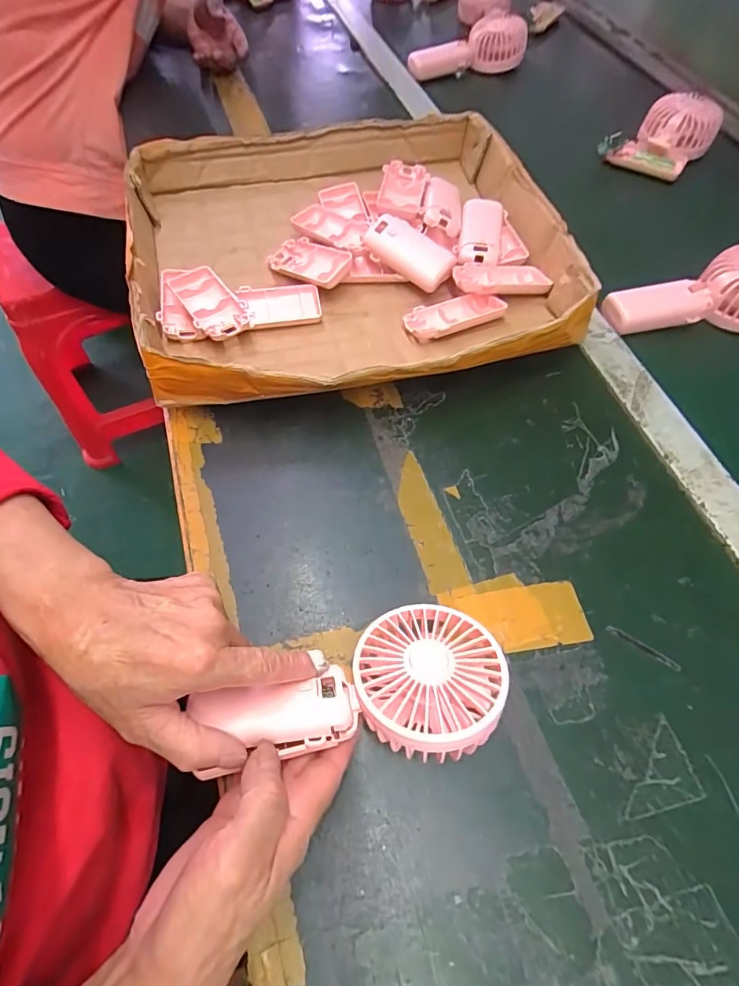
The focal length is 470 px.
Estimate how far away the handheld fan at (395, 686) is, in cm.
28.2
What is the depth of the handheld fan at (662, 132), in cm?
59.8
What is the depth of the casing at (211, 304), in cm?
46.1
